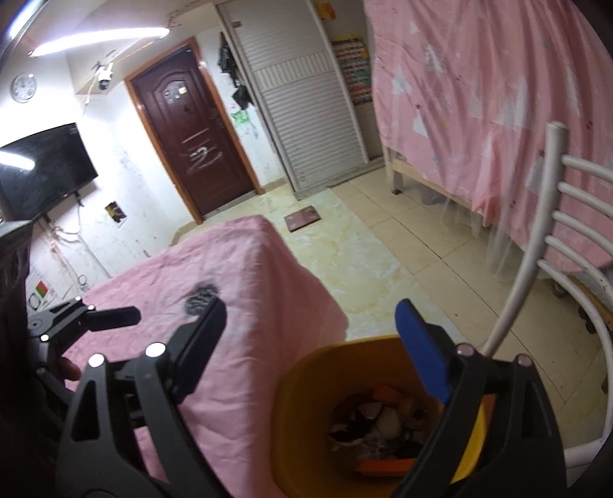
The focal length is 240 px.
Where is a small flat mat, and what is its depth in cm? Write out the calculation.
Pixel: (302, 218)
Opposite edges: (286, 225), (317, 211)
Size in pixels = √((317 − 286)² + (225 − 211)²) = 34 px
True size ≈ 26.9 cm
Distance from the camera = focal length × true size / size in pixels = 240 × 26.9 / 34 = 189.9 cm
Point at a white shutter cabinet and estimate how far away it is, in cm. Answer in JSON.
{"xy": [302, 96], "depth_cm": 168.9}
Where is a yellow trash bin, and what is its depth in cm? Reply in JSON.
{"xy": [306, 387], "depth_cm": 25.7}
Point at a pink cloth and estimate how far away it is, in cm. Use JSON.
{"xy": [245, 307], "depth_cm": 21.7}
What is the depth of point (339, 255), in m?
1.40
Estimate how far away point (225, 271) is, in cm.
26.8
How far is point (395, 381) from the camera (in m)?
0.30
